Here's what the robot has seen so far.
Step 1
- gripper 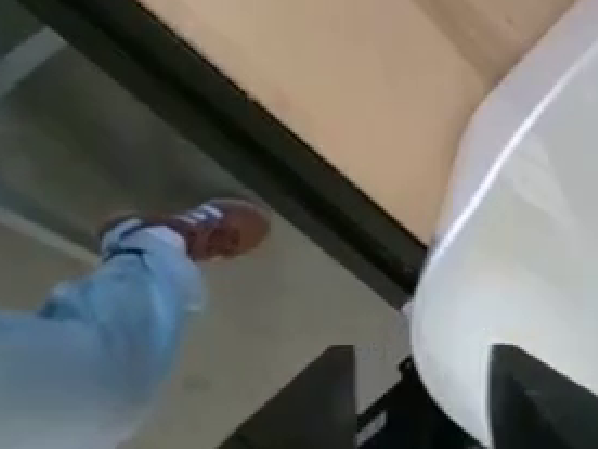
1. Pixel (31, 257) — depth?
about 113.0 centimeters
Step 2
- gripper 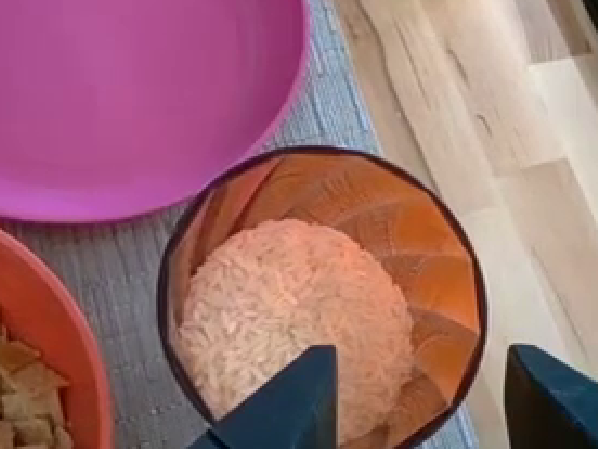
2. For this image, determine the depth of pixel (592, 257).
about 33.8 centimeters
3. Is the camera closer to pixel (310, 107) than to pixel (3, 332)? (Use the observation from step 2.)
no
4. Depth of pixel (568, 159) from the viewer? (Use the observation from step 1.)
about 17.3 centimeters
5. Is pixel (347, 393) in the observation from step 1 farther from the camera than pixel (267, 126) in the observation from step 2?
no
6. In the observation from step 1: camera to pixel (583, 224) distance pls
about 18.0 centimeters
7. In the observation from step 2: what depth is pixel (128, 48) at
about 32.9 centimeters
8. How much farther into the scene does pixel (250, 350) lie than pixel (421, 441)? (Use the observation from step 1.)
about 80.3 centimeters
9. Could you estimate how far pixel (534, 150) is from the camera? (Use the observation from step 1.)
about 17.3 centimeters
